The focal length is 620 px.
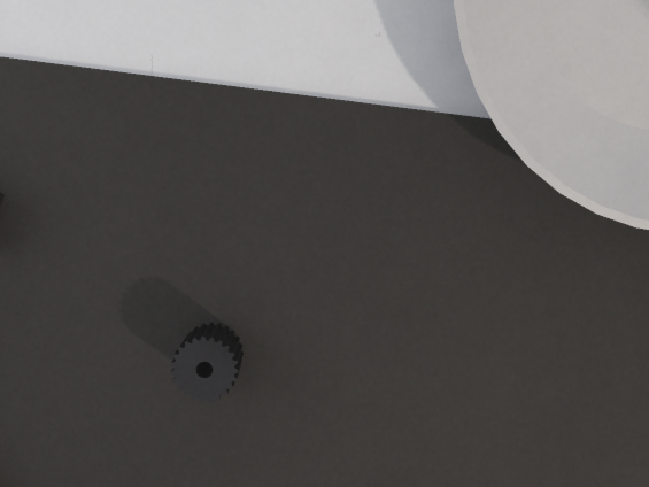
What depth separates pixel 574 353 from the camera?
234 millimetres

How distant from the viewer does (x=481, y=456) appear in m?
0.236

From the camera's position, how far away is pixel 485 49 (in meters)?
0.202

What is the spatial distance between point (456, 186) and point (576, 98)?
0.168ft

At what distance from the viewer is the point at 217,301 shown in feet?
0.738

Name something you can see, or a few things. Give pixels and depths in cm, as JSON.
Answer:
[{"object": "plate", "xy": [601, 67], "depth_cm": 22.1}, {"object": "gear", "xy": [211, 350], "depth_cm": 20.4}]

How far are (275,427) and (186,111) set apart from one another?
0.121 m

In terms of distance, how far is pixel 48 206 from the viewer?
0.218 meters

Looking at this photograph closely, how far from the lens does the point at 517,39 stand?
0.213m

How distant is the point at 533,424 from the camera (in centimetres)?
23.6

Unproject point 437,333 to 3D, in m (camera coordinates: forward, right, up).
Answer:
(0.231, 0.042, -0.034)

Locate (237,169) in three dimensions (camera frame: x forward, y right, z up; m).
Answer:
(0.221, -0.032, 0.027)

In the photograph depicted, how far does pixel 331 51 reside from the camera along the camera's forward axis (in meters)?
0.222

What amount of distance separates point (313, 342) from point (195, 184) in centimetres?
7.2

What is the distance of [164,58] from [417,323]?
133 mm
